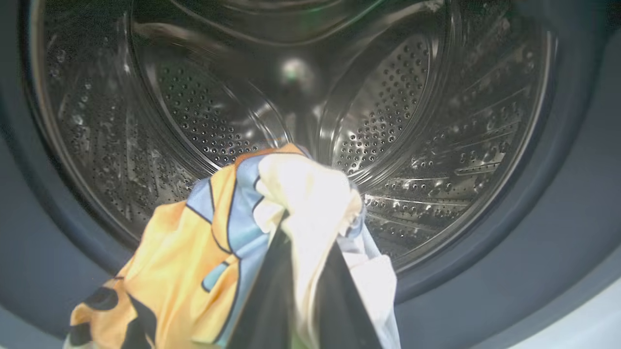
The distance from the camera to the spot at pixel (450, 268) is 185 millimeters.
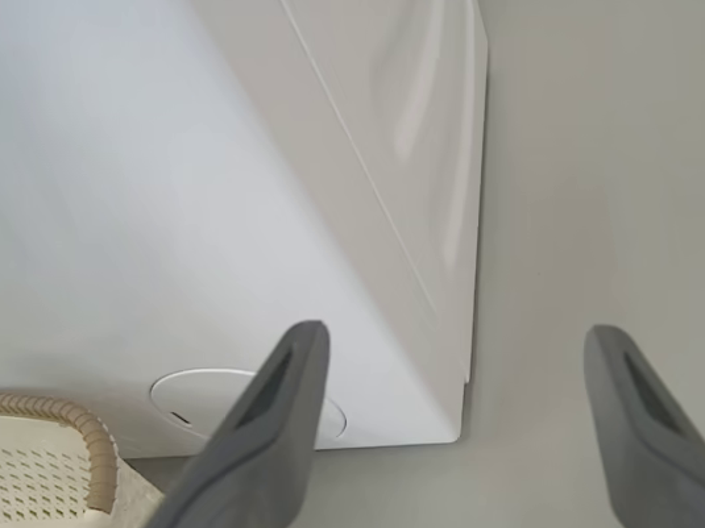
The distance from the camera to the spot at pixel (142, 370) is 343 millimeters.
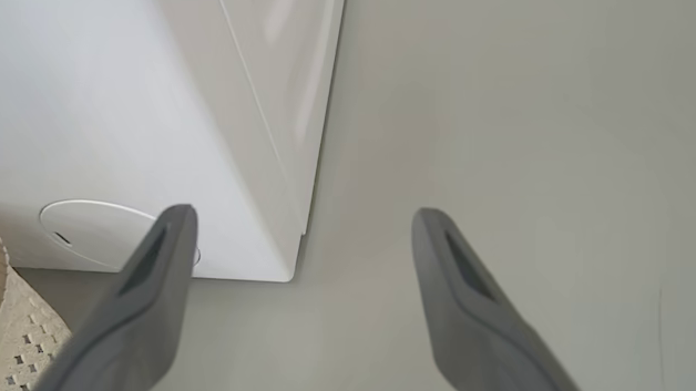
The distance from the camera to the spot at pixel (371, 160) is 454 millimeters.
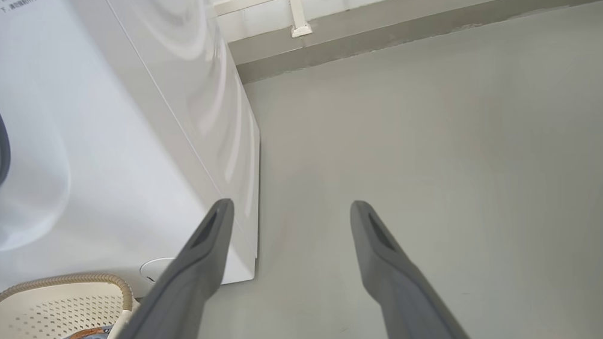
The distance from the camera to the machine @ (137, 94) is 252 millimeters.
